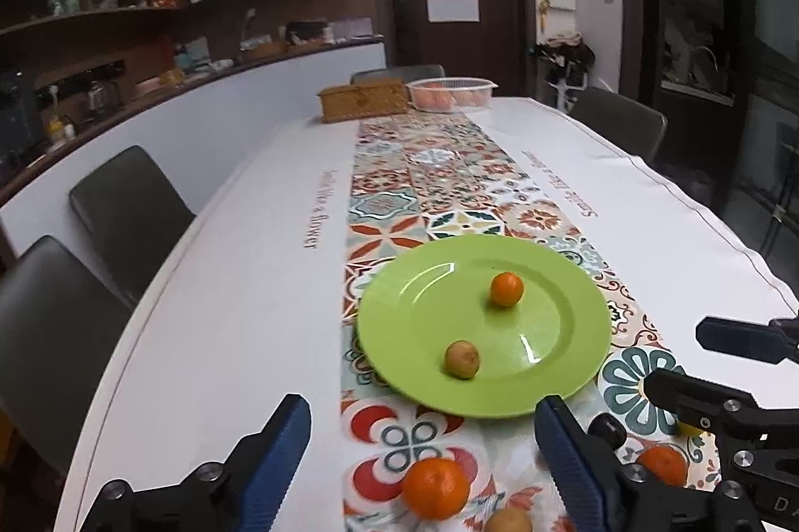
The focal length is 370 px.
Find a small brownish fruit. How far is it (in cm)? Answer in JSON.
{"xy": [462, 358], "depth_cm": 26.2}
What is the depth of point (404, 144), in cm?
72.8
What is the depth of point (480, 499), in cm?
20.8
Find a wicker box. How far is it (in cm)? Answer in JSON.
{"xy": [363, 98], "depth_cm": 93.0}
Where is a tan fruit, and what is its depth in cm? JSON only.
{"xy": [507, 529], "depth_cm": 17.1}
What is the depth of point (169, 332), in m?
0.342
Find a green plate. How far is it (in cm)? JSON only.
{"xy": [426, 287], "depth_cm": 35.4}
